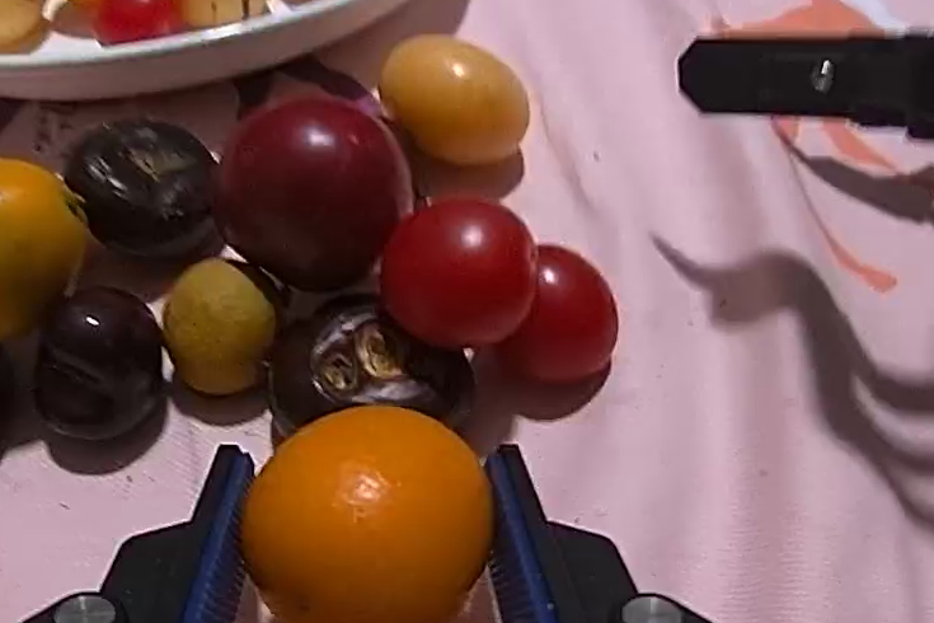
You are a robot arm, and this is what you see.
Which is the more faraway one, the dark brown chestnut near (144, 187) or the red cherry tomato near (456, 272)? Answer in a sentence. In terms of distance to the camera, between the dark brown chestnut near (144, 187) and the red cherry tomato near (456, 272) the larger belongs to the dark brown chestnut.
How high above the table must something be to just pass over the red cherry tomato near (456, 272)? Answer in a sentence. The top of the red cherry tomato near (456, 272) is 4.2cm above the table.
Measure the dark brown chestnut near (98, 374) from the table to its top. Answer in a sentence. The dark brown chestnut near (98, 374) stands 2.5cm high.
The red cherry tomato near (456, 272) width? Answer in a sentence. The red cherry tomato near (456, 272) has a width of 2.8cm.
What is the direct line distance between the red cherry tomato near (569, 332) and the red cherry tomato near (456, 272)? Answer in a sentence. Going straight from the red cherry tomato near (569, 332) to the red cherry tomato near (456, 272) covers 3.3cm.
